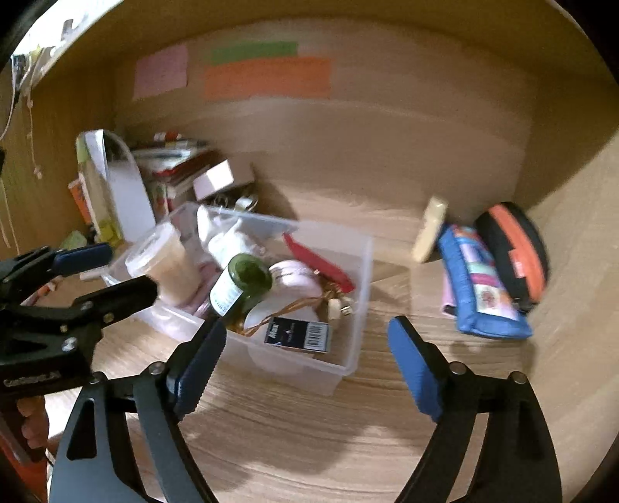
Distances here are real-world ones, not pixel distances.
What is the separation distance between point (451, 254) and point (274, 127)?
306 millimetres

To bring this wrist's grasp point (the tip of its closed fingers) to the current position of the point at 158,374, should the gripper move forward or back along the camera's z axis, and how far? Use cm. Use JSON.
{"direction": "back", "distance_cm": 6.6}

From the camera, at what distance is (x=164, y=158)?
280mm

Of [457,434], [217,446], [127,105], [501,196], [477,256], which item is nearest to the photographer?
[457,434]

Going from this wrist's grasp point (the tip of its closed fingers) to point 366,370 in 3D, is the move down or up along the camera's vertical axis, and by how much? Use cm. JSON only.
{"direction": "down", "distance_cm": 7.4}

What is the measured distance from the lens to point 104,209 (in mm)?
304

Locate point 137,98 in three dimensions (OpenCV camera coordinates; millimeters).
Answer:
(-328, -310, 298)

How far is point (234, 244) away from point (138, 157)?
0.25 metres

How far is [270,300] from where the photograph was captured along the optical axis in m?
0.21

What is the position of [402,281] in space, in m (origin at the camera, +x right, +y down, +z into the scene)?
(0.133, 0.034, 0.308)

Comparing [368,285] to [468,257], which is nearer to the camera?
[368,285]

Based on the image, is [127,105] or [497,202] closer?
[497,202]

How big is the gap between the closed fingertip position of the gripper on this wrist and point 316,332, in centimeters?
5.6

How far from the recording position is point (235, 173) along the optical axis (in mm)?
314

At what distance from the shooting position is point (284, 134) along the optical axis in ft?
1.05

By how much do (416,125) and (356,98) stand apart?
0.09 metres

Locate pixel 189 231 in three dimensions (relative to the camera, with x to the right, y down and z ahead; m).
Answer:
(-0.170, -0.037, 0.320)

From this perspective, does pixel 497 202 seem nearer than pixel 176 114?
Yes

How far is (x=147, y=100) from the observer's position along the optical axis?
0.991 feet

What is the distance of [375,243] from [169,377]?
0.35 metres

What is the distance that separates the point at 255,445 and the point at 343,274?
0.18m

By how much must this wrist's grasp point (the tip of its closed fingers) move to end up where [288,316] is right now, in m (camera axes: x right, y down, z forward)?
(-0.016, 0.013, 0.068)

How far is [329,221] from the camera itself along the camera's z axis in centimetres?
39.2

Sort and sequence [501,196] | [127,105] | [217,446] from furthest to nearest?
[127,105] > [501,196] > [217,446]

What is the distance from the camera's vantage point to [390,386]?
0.639 feet

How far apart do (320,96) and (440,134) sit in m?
0.17

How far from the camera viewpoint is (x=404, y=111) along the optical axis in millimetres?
259
